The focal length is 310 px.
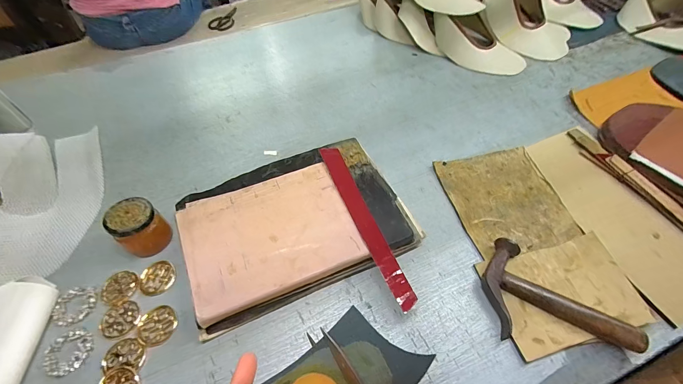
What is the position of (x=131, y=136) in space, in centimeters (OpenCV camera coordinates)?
(-38.7, -10.2, 57.7)

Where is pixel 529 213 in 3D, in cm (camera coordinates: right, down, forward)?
(27.4, 3.1, 45.6)

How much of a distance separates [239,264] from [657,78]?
92.2 cm

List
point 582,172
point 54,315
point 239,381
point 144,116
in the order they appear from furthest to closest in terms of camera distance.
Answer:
point 144,116 → point 582,172 → point 54,315 → point 239,381

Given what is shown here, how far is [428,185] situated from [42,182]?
0.61 metres

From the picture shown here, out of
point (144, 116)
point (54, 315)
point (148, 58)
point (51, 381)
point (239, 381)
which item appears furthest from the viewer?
point (148, 58)

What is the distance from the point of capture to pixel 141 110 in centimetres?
62.3

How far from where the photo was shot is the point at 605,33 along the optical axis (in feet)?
2.60

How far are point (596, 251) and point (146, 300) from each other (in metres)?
0.59

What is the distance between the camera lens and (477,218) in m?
0.46

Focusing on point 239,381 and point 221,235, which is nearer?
point 239,381

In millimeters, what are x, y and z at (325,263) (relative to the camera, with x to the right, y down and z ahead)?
(-20, 89, 387)

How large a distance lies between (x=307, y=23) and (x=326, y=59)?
0.17m

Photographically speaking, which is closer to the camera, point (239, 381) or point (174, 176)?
point (239, 381)

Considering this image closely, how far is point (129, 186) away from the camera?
0.51 meters

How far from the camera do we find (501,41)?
0.74m

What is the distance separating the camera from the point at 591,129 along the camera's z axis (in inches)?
22.44

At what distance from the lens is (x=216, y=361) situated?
0.36m

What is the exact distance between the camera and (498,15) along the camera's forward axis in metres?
0.72

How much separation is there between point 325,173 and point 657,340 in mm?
449

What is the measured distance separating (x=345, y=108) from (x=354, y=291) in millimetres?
365

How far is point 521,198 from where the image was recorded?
1.552 feet

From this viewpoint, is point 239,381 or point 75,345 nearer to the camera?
point 239,381
